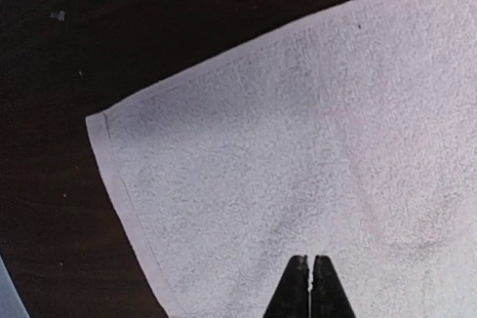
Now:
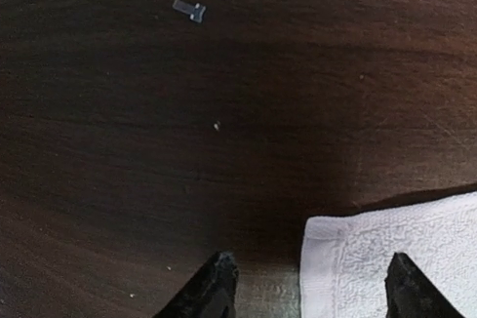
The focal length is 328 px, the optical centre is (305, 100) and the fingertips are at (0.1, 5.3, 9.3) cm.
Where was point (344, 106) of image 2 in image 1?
[130, 43]
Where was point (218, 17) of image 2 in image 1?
[71, 14]
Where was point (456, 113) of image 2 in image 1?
[207, 21]
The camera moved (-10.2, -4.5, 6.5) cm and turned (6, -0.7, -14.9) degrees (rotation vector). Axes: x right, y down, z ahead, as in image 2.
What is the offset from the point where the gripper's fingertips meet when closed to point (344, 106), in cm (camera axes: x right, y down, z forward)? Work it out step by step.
In image 1: (130, 43)
Lens distortion: too large to triangulate
Estimated depth ≈ 11.8 cm
Right of the camera = (x − centre x) × depth / focal length = (344 − 305) × 11.8 / 328 = 1.4 cm
Down from the camera = (y − centre y) × depth / focal length = (106 − 100) × 11.8 / 328 = 0.2 cm
Offset = (right, down, depth) − fingertips = (1.4, 0.2, 11.8) − (0.1, 5.3, 9.3) = (1.3, -5.1, 2.5) cm
Would the fingertips close on that exact spot? no
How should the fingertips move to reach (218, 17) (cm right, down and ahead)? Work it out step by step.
In image 1: (71, 14)
Lens distortion: too large to triangulate
Estimated depth ≈ 11.7 cm
Right of the camera ≈ -3.2 cm
Down from the camera ≈ -3.1 cm
Offset = (right, down, depth) − fingertips = (-3.2, -3.1, 11.7) − (0.1, 5.3, 9.3) = (-3.3, -8.4, 2.4) cm
Would the fingertips close on that exact spot? no
